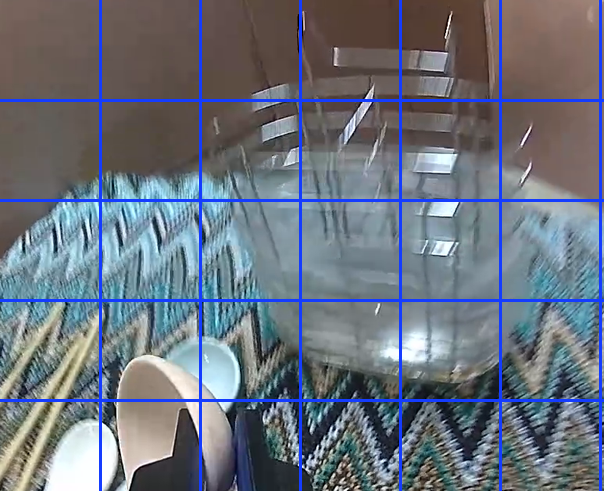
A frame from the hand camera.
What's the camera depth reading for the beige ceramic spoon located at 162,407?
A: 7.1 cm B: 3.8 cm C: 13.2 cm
C

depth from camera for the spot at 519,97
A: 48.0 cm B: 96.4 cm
B

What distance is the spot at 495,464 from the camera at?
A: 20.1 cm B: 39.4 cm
A

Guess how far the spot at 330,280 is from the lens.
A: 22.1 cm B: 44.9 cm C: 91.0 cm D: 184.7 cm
A

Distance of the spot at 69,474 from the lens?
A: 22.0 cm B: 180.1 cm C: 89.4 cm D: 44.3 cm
A

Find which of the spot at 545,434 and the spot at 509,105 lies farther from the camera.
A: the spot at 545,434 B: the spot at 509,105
B

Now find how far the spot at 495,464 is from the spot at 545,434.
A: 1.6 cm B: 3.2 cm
B

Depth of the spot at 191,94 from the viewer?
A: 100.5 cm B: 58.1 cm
B

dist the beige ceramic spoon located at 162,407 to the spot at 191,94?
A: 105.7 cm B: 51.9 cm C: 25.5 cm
B

